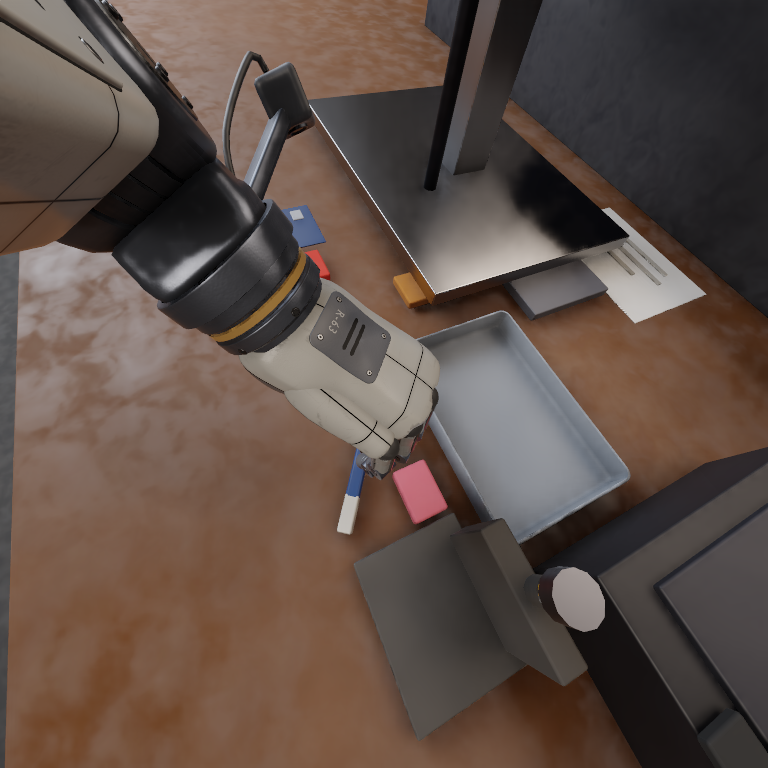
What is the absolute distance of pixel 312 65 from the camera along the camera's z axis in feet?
2.354

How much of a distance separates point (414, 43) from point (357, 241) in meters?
0.754

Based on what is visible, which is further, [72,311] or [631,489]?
[72,311]

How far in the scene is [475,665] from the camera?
24.8cm

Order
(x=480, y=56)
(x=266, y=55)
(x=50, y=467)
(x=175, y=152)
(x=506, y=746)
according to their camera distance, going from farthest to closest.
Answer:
1. (x=266, y=55)
2. (x=480, y=56)
3. (x=50, y=467)
4. (x=506, y=746)
5. (x=175, y=152)

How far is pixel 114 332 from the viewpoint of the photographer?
367mm

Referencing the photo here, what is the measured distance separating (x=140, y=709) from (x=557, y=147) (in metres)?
0.963

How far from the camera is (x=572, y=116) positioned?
2.036ft

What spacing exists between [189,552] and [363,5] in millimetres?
1373

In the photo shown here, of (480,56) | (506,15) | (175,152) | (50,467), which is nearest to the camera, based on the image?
(175,152)

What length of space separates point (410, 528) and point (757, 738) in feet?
0.727

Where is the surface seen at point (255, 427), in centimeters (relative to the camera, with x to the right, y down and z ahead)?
(-13.1, 4.4, 33.1)

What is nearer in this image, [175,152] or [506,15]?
[175,152]

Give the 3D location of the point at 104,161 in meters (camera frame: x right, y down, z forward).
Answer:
(-0.058, -0.046, 0.068)

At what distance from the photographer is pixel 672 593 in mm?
203

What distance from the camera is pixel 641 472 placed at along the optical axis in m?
0.345

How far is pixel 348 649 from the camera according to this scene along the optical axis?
256 mm

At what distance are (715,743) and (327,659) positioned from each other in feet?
0.762

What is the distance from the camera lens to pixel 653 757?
219 millimetres

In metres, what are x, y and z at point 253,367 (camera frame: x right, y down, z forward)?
(-0.061, -0.008, 0.151)

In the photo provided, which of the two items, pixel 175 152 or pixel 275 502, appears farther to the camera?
pixel 275 502

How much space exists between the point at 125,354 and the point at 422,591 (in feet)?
1.260

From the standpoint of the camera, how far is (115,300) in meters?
0.387
